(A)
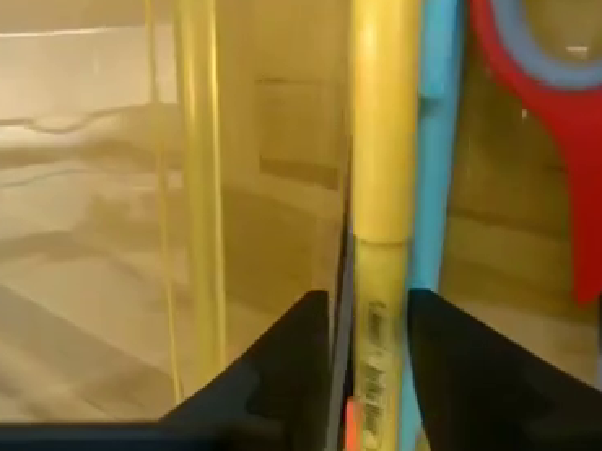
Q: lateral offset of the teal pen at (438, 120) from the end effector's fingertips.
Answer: right: 0.010 m
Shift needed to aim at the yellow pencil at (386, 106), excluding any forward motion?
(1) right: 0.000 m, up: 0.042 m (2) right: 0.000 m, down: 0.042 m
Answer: 1
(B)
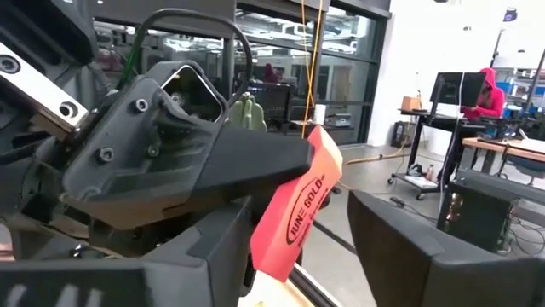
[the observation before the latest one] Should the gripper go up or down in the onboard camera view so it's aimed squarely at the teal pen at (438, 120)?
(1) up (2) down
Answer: 1
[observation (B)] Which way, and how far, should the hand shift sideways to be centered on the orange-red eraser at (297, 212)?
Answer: left: 0.004 m
